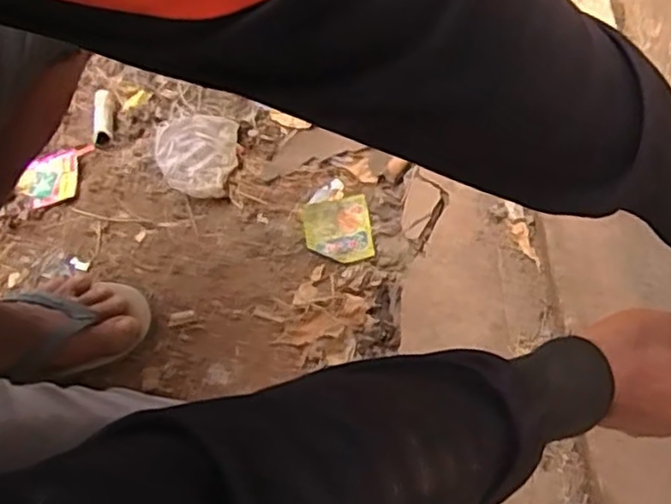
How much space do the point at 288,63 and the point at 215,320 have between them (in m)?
0.528

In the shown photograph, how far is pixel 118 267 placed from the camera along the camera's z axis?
32.09 inches

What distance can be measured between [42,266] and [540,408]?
65.1 centimetres

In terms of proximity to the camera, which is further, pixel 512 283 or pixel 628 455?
pixel 512 283

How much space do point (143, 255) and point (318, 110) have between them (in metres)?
0.559

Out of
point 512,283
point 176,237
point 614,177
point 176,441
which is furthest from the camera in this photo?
point 176,237

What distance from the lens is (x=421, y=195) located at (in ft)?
2.442

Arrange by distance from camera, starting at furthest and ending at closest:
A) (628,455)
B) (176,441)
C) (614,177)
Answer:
1. (628,455)
2. (614,177)
3. (176,441)

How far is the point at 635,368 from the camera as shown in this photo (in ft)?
1.320

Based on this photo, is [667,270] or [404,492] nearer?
[404,492]

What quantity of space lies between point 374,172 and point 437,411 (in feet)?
1.601

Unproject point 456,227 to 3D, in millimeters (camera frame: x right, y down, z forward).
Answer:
(129, -26, 710)

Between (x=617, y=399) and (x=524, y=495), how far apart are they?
0.203 m

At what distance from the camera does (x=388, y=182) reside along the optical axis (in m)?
0.781

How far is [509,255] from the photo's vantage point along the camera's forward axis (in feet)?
2.237

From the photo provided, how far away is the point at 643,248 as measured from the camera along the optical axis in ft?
1.937

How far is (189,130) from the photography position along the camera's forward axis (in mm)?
861

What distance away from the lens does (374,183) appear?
786 millimetres

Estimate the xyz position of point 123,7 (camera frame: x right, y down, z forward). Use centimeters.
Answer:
(-7.0, -8.2, 23.4)

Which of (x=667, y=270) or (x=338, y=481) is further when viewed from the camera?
(x=667, y=270)

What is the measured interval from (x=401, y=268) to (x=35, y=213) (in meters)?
0.464

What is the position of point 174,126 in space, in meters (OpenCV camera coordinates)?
(-0.202, -0.159, 0.879)

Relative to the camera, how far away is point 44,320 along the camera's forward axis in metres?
0.724
